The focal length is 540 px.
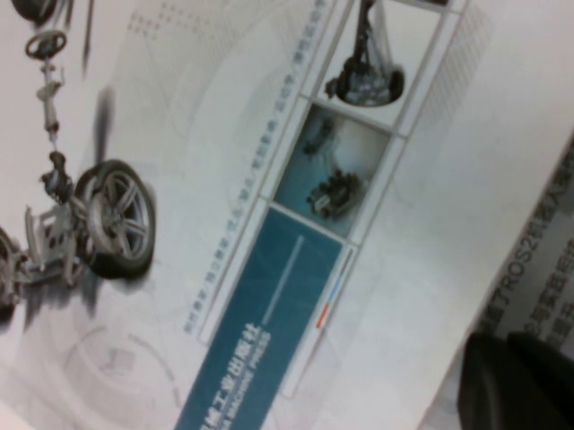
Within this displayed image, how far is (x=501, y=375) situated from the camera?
0.310 ft

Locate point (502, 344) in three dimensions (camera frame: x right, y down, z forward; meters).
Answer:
(0.042, 0.023, 0.107)

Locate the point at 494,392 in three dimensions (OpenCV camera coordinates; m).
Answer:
(0.035, 0.028, 0.092)

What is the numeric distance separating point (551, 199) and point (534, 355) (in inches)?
1.53

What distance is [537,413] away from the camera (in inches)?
3.25

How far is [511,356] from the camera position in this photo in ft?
0.334

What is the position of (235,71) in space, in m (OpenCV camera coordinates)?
(-0.014, -0.045, 0.155)

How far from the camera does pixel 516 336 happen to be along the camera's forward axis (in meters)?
0.113

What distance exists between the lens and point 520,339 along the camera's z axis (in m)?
0.110

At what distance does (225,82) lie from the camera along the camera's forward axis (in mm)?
156

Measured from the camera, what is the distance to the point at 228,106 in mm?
156

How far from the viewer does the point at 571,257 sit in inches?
4.76

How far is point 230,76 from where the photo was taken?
0.511 ft
